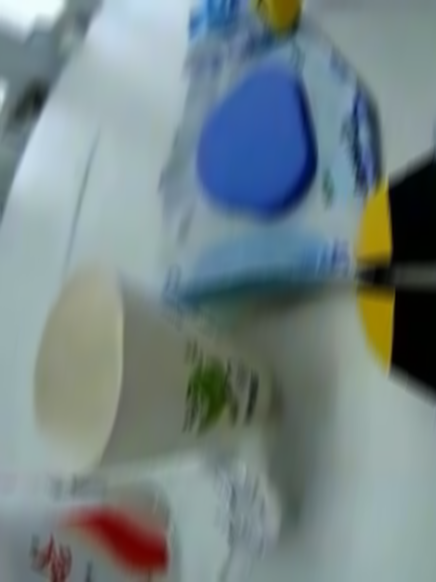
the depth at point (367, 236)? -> 0.100 m
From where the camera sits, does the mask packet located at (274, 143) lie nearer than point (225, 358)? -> no
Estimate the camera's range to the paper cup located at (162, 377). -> 0.092 m
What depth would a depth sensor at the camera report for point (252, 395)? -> 0.126 m
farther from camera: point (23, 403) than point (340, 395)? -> yes
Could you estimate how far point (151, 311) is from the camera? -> 0.098 m
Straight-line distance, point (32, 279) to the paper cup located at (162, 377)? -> 0.405 m
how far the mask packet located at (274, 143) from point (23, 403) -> 0.391 m
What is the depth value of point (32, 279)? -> 0.418 m
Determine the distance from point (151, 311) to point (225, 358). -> 0.034 m
